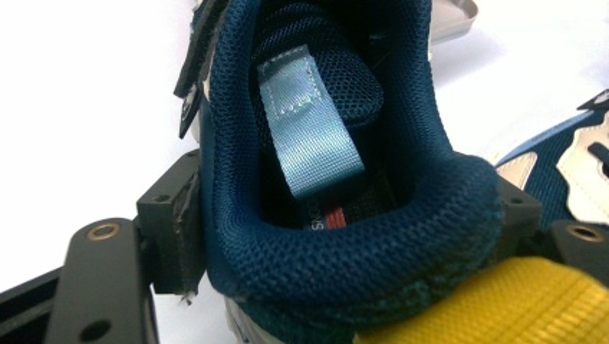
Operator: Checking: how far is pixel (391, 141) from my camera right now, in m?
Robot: around 0.087 m
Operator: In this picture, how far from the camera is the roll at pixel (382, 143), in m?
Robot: I can't tell, because I don't see any roll.
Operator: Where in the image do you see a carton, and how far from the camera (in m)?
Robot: I can't see the carton here.
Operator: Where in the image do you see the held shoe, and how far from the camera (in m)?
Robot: (338, 144), 0.079 m
